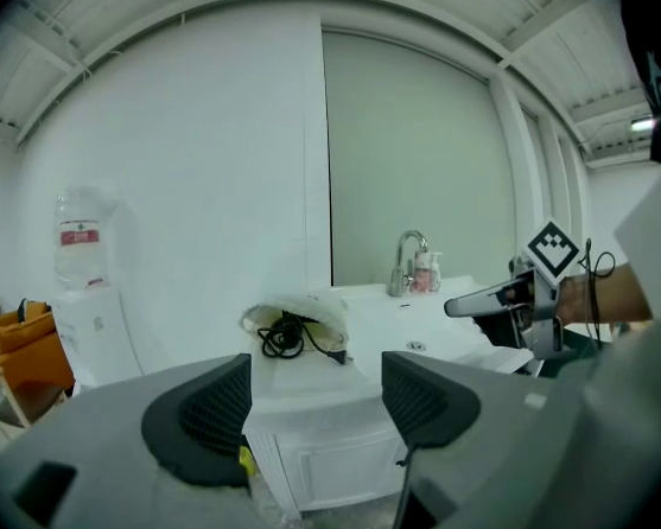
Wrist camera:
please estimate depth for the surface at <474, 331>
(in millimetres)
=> About 602mm.
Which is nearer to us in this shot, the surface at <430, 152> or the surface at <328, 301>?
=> The surface at <328, 301>.
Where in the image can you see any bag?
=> <297, 316>
